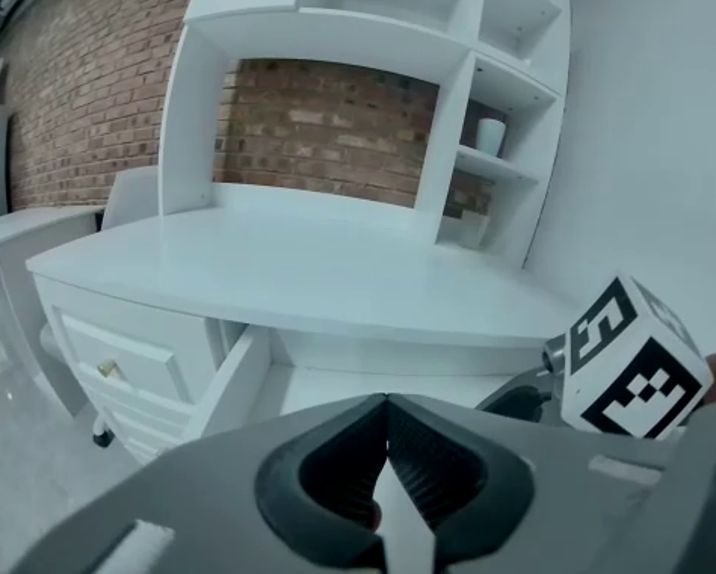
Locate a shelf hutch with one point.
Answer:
(508, 100)
